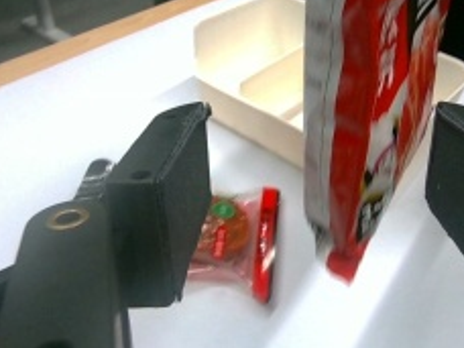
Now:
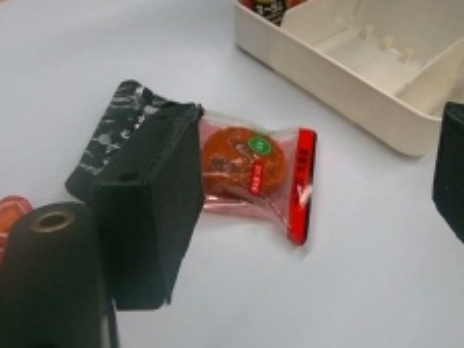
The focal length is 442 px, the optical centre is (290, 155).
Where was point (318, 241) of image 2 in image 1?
[283, 298]
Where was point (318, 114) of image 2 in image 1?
[283, 173]
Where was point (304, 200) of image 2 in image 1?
[268, 258]
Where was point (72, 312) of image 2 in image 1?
on the gripper
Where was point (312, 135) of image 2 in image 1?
[275, 193]
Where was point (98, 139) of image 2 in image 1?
hidden
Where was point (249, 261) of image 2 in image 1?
[217, 324]
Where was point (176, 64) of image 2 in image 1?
hidden
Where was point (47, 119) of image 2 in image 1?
[24, 202]
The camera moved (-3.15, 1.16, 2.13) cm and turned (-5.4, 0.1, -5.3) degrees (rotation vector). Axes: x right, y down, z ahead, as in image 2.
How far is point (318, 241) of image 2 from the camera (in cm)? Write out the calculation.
In image 1: (283, 298)
Lens distortion: small
Corrected for the turn = (283, 298) rotated by (5.4, -0.1, 5.3) degrees = (271, 252)
Disparity in x = 271 - 318 = -47 px
Pixels from centre = 271 - 290 = -19 px
Depth = (focal length · move right - pixels from centre · move ahead) / disparity = (442 · (-3.15) - (-19) · 2.13) / (-47) = (-1392.3 - (-40.47)) / (-47) = -1351.83 / (-47) = 28.8 cm
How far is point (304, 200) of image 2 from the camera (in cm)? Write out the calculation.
In image 1: (268, 258)
Lens distortion: small
Corrected for the turn = (268, 258) rotated by (5.4, -0.1, 5.3) degrees = (260, 213)
Disparity in x = 260 - 304 = -44 px
Pixels from centre = 260 - 290 = -30 px
Depth = (focal length · move right - pixels from centre · move ahead) / disparity = (442 · (-3.15) - (-30) · 2.13) / (-44) = (-1392.3 - (-63.9)) / (-44) = -1328.4 / (-44) = 30.2 cm
